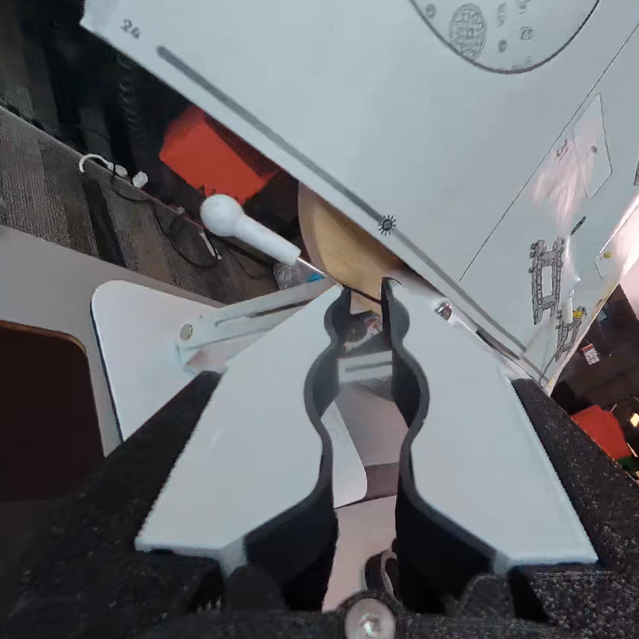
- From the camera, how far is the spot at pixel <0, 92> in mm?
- 1470 mm
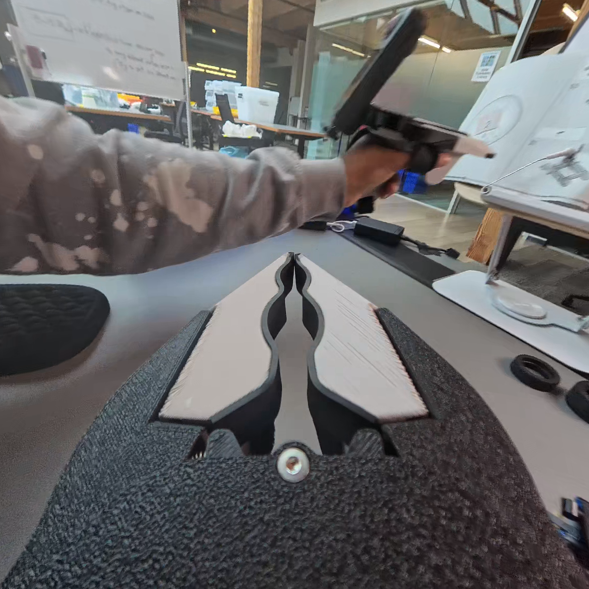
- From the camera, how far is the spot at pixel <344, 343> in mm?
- 83 mm
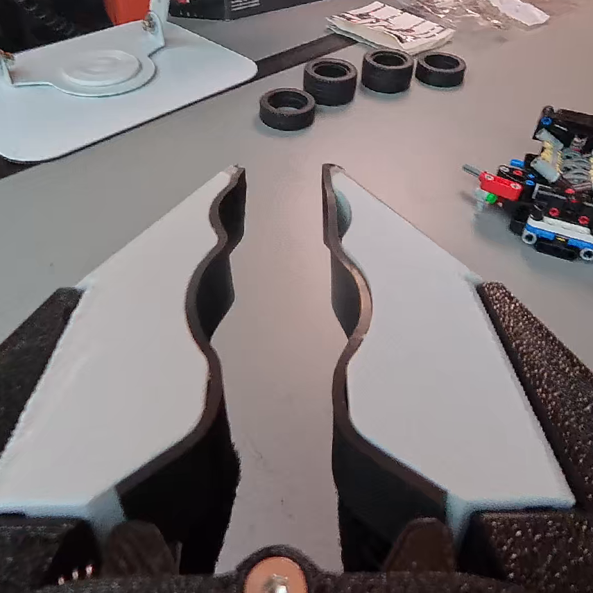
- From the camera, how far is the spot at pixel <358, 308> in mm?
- 96 mm
